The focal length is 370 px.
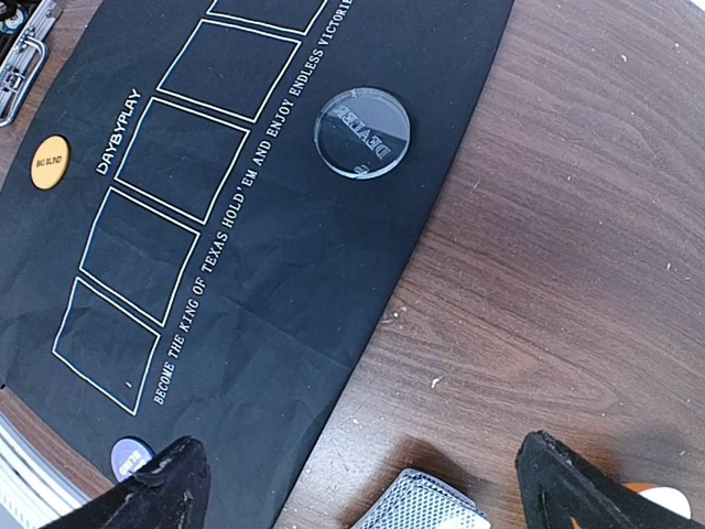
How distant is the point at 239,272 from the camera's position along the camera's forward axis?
0.230 m

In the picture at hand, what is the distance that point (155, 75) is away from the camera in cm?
24.5

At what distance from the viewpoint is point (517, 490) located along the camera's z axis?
0.693 feet

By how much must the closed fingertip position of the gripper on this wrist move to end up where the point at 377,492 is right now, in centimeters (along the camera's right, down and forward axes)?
(1.2, 9.9, 12.6)

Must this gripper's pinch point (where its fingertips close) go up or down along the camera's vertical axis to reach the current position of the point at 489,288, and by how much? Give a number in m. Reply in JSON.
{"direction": "up", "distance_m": 0.038}

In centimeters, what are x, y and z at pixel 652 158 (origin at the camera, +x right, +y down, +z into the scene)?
(22.7, -7.9, 21.8)

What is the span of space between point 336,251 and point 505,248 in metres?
0.105

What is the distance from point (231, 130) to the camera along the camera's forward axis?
0.238 metres

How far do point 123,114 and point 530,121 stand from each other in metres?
0.308

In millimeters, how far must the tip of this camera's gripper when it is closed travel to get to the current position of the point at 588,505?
59

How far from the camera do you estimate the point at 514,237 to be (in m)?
0.223

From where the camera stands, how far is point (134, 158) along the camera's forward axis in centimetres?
24.3

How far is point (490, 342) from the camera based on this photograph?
22.0 cm

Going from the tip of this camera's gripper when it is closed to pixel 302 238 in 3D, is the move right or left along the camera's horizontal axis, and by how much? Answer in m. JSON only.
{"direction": "left", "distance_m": 0.036}

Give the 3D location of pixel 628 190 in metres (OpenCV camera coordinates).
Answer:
(0.196, -0.052, 0.218)

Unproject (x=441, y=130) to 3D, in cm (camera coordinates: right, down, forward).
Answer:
(5.4, -8.4, 22.7)

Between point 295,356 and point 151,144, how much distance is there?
187mm

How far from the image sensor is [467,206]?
226 millimetres

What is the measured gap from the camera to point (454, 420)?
218 millimetres

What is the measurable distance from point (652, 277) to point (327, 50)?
0.286 meters

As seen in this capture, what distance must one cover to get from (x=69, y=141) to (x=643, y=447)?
0.535m

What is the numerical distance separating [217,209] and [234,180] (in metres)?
0.023
